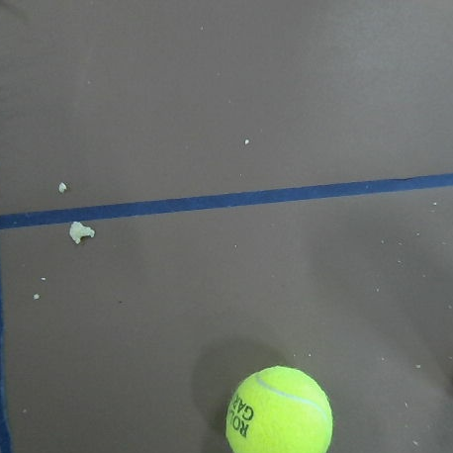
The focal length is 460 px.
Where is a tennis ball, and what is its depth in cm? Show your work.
Location: (279, 419)
Edges: (226, 420), (331, 420)
Span in pixels = 331 − 226 = 105 px
True span ≈ 6.5 cm
Depth = focal length × true span / span in pixels = 460 × 6.5 / 105 = 28.5 cm
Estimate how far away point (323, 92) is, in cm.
34.7
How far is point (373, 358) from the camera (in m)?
0.339
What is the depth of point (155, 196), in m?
0.331
